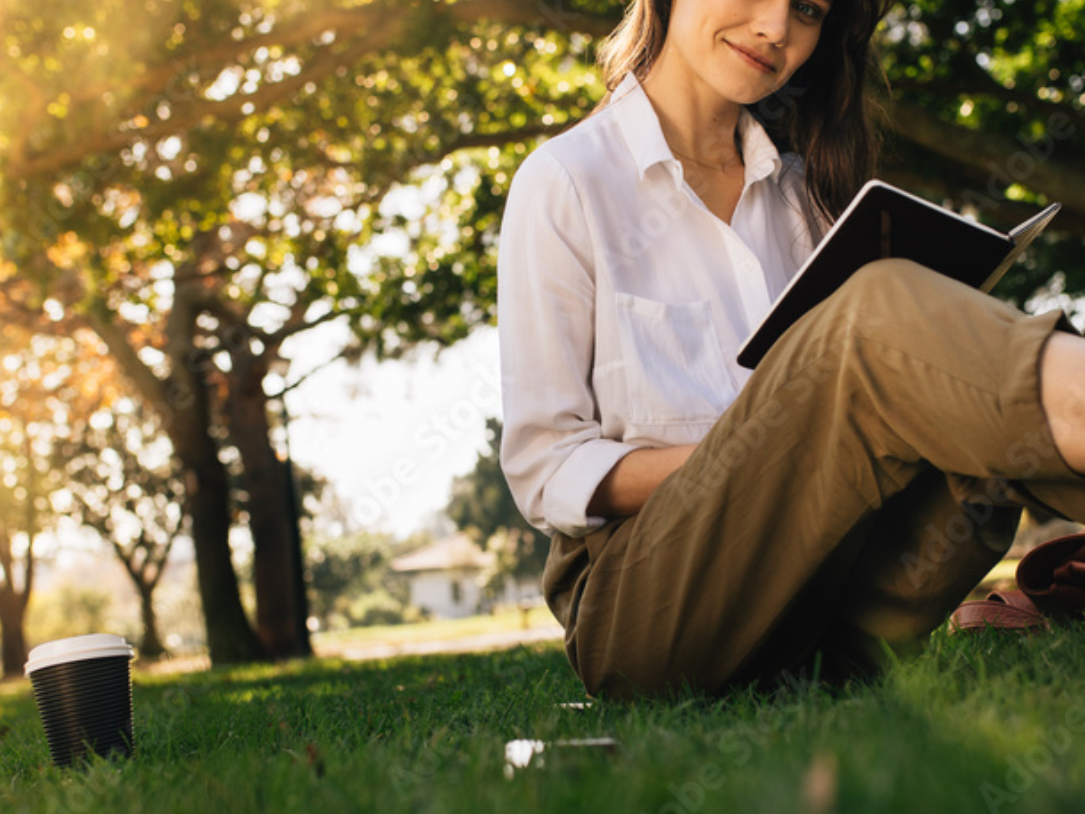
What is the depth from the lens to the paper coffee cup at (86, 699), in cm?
258.0
